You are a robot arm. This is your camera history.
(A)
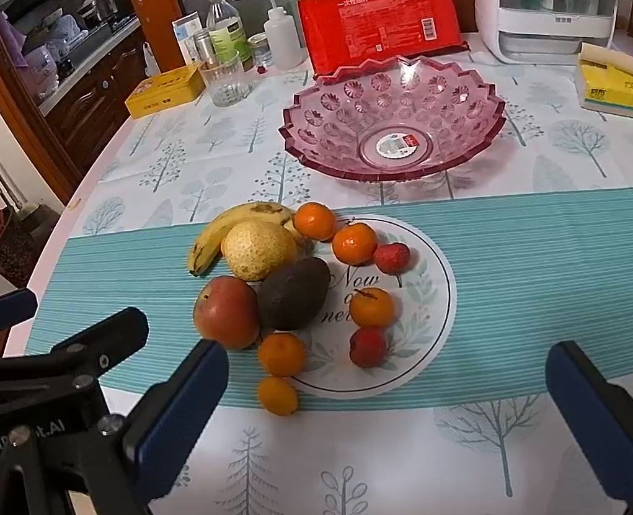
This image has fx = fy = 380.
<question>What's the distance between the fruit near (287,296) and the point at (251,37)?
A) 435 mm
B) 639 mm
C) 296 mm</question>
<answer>B</answer>
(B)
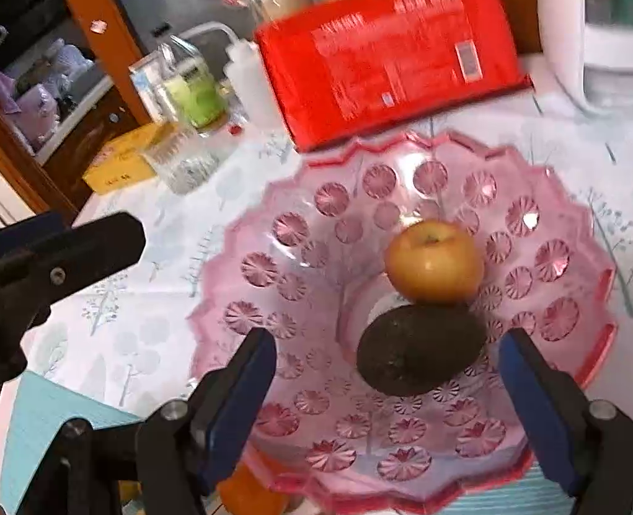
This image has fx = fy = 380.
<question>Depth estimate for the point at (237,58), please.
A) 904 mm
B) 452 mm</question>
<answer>B</answer>
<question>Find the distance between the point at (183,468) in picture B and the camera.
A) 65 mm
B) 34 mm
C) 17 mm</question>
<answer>A</answer>
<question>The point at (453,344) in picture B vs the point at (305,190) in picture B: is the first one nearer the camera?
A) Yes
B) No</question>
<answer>A</answer>
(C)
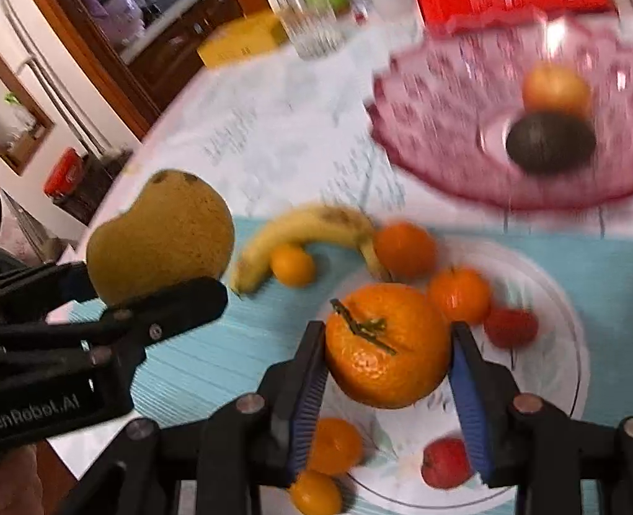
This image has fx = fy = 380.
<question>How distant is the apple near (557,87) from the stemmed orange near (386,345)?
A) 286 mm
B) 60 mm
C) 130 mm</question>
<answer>A</answer>
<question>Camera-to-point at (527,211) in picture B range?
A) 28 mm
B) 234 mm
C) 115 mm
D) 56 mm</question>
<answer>B</answer>
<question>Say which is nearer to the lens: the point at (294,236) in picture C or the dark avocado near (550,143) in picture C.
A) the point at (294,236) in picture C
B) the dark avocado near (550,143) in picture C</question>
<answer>B</answer>
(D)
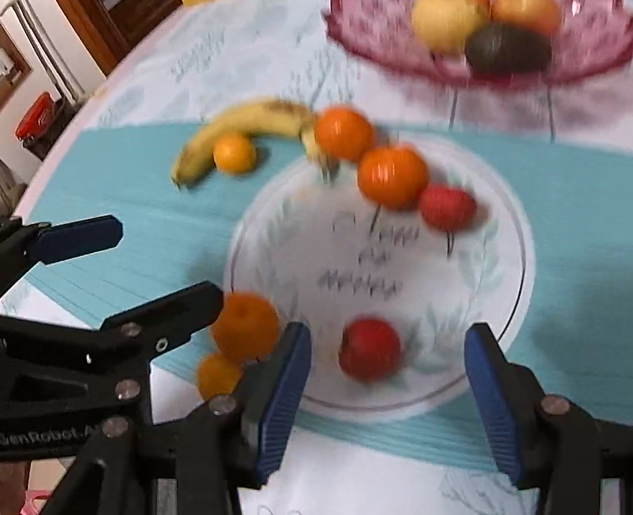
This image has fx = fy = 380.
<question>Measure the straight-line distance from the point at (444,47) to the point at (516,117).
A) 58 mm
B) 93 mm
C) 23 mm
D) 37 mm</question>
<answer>B</answer>
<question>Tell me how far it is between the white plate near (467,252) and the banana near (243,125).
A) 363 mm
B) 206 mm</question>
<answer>B</answer>
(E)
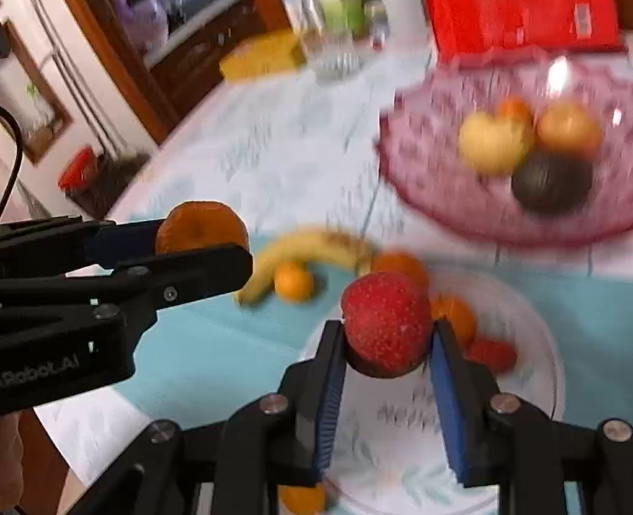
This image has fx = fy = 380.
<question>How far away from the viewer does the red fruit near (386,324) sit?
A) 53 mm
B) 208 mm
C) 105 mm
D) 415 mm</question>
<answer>C</answer>
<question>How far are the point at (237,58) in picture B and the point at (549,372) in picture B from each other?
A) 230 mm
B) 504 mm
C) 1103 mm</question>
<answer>B</answer>
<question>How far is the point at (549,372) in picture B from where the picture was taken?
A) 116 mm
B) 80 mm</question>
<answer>B</answer>
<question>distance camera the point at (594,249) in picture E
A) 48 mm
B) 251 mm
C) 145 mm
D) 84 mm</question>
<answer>B</answer>
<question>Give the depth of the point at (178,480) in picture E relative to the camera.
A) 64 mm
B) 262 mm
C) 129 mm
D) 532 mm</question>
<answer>A</answer>
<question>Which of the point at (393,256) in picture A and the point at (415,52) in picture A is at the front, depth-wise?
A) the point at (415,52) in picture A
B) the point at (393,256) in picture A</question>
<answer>B</answer>
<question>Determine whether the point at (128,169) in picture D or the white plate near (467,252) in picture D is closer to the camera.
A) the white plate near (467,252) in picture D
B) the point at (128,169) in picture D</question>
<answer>A</answer>
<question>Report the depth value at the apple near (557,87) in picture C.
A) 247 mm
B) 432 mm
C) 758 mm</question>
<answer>A</answer>
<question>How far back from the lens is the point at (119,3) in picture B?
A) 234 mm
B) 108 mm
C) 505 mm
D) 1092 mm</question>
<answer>C</answer>
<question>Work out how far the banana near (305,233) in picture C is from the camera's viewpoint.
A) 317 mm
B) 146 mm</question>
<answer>A</answer>
